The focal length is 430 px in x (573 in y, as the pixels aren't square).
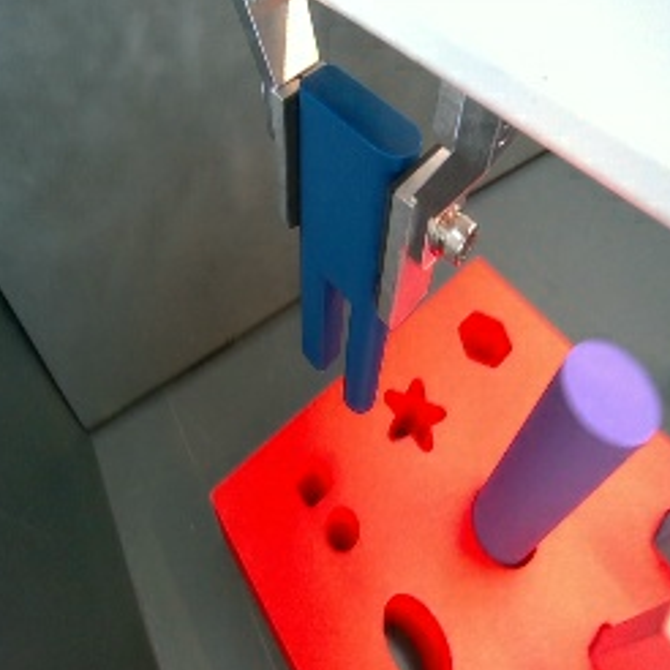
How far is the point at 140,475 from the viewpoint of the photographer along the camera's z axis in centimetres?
28.0

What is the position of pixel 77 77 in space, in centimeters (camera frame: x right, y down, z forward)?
(-16.5, -12.4, 26.6)

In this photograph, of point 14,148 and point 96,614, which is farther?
point 14,148

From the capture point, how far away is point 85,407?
28.5cm

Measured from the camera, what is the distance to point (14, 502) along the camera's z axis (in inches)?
7.44

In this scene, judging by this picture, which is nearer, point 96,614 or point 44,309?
point 96,614

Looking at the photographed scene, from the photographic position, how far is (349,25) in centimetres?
35.4

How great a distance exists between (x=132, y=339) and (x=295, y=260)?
132mm

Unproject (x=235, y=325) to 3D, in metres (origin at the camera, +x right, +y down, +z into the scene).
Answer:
(-0.078, -0.006, 0.331)

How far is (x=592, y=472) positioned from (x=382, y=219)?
0.10m

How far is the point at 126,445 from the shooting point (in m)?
0.29

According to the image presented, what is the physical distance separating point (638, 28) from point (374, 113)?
0.07 metres

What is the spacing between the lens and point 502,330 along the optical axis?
0.977 ft

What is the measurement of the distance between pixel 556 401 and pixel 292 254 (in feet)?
0.77

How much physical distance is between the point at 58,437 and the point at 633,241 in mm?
507

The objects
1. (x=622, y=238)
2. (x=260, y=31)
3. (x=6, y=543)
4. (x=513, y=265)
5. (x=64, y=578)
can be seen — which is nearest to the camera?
(x=260, y=31)

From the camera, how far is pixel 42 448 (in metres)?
0.23

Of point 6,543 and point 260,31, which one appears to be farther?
point 6,543

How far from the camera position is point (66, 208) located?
270 millimetres

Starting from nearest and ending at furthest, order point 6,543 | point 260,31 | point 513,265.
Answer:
point 260,31 < point 6,543 < point 513,265

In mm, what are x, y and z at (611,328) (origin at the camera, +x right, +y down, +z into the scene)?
(237, -4, 370)

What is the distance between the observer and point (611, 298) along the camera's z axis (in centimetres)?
38.6

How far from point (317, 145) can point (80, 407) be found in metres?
0.24
